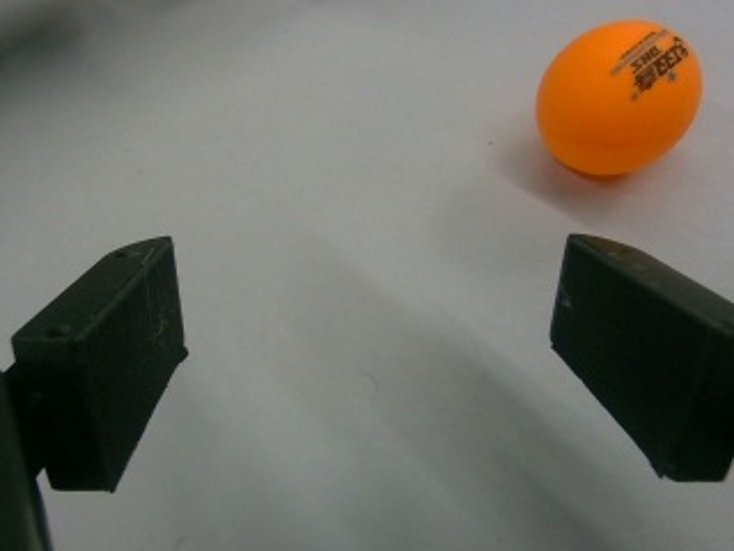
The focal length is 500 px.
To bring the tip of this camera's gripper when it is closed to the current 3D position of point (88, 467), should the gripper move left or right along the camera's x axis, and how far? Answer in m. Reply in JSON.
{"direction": "left", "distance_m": 0.039}

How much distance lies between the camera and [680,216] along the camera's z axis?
5.73 inches

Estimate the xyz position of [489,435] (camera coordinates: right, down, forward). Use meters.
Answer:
(0.030, 0.039, 0.126)

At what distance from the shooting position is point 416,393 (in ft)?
0.437

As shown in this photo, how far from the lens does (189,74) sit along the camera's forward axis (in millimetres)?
212

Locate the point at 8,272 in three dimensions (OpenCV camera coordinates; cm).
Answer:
(-13.4, -0.1, 17.6)

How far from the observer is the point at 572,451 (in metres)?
0.121

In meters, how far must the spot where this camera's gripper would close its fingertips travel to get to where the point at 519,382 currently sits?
0.047

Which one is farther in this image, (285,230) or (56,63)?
(56,63)

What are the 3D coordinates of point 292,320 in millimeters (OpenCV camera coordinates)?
(-23, 13, 149)

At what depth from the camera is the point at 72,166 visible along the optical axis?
19.7 cm

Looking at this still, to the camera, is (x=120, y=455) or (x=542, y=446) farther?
(x=542, y=446)

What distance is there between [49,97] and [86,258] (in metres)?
0.103

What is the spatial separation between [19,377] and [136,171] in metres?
0.147

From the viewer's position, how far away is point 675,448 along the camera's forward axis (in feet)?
0.245

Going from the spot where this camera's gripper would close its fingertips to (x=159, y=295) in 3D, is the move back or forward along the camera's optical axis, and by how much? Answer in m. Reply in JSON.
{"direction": "back", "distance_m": 0.028}

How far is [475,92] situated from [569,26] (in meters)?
0.045

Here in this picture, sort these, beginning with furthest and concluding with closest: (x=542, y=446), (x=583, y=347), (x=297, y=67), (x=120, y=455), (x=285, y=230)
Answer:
(x=297, y=67) > (x=285, y=230) > (x=542, y=446) > (x=583, y=347) > (x=120, y=455)

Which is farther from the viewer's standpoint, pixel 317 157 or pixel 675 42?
pixel 317 157

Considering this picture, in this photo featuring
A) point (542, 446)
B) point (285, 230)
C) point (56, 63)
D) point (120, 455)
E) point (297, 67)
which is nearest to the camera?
point (120, 455)

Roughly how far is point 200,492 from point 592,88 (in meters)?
0.145

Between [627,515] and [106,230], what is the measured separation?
7.11 inches

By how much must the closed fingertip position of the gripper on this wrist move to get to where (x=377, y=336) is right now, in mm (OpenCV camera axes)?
(2, 11, 30)

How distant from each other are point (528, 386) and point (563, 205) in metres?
0.057

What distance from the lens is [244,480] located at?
12.9 centimetres

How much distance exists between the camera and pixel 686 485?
115 mm

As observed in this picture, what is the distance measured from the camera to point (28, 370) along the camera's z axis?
61 mm
